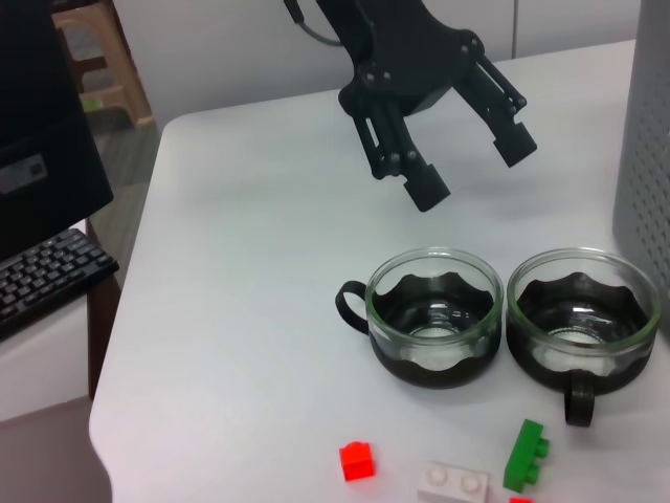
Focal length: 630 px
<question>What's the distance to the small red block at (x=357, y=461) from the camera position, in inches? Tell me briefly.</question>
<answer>Roughly 12 inches.</answer>
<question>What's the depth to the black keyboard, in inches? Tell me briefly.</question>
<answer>Approximately 30 inches.</answer>
